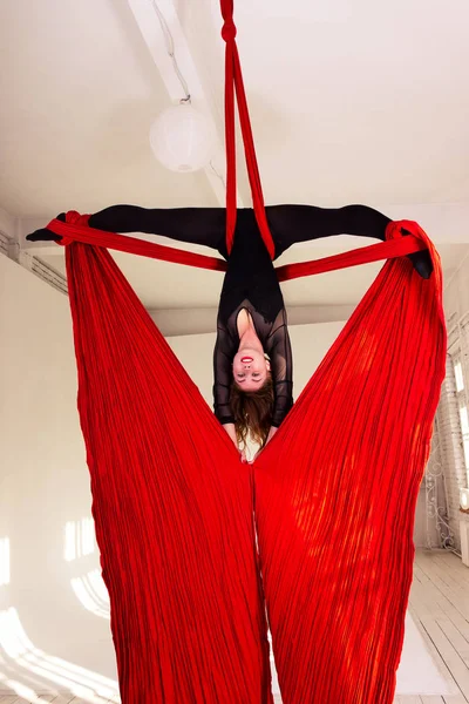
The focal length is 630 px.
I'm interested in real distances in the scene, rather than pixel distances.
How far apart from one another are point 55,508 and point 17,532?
60 cm

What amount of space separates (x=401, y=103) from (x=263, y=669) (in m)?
2.42

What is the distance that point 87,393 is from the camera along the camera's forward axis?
1.40 metres

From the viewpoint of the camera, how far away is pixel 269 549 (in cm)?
128

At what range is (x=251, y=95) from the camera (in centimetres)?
275

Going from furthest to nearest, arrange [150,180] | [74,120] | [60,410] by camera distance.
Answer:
[60,410]
[150,180]
[74,120]

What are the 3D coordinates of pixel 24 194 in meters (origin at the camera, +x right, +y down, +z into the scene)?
(-1.20, -0.90, 3.62)

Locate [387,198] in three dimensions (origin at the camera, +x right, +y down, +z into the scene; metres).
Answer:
(0.92, -0.92, 3.83)

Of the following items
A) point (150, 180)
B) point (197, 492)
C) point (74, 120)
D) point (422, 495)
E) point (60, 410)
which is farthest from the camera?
point (422, 495)

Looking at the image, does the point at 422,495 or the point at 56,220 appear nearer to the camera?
the point at 56,220

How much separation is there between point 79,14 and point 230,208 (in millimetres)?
1352

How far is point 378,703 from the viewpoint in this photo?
1239 mm

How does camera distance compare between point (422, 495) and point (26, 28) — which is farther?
point (422, 495)

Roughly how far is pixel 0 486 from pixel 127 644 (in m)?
2.38

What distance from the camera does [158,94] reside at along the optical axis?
2.73m

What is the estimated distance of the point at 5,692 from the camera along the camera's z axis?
287cm

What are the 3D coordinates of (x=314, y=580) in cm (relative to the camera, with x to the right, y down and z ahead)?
(16, 45, 126)

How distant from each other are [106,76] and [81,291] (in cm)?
152

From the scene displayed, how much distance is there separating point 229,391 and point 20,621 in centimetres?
270

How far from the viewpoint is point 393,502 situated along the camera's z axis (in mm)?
1284

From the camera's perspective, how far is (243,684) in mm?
1258

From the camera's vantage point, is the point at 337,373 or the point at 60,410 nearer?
the point at 337,373

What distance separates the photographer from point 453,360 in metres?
6.02
